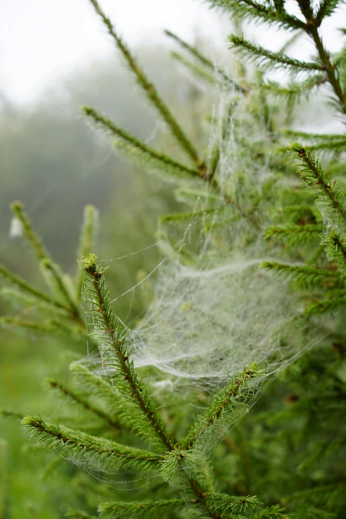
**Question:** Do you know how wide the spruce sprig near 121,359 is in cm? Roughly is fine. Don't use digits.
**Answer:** two centimetres

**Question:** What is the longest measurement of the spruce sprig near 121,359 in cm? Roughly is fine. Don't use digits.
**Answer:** seventeen centimetres

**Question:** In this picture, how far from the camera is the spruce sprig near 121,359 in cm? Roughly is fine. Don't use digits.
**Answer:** thirty-one centimetres

